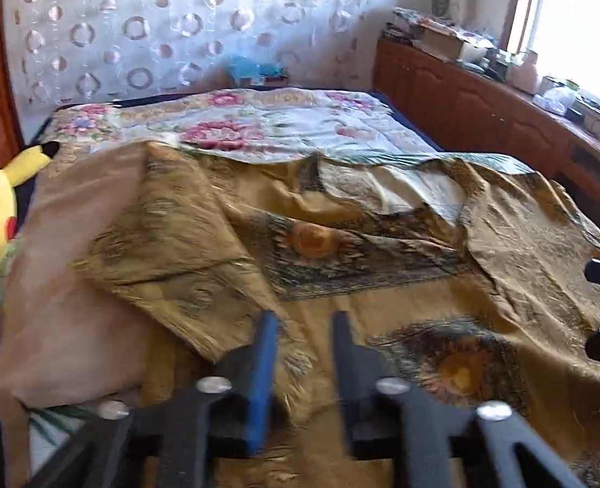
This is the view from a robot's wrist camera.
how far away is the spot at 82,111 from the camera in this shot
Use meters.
0.983 meters
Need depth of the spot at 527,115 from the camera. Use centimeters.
115.9 centimeters
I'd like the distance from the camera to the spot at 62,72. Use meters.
1.347 meters
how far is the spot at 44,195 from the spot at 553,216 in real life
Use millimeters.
605 millimeters
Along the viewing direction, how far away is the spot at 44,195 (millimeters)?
261 millimeters
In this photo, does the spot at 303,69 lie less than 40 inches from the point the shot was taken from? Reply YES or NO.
NO
